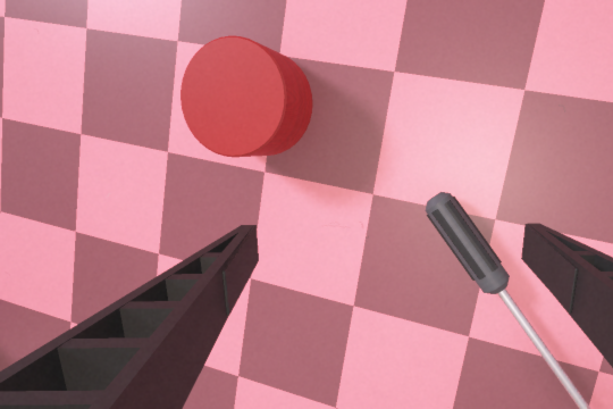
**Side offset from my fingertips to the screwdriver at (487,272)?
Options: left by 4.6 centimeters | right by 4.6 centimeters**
right by 4.6 centimeters

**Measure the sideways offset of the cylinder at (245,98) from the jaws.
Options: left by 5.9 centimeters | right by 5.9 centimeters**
left by 5.9 centimeters

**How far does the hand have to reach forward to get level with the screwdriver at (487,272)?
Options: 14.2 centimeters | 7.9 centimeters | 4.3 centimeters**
4.3 centimeters

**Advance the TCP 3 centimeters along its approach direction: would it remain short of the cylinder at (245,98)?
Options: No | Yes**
Yes

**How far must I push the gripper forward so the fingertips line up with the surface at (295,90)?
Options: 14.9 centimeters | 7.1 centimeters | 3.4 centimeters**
7.1 centimeters

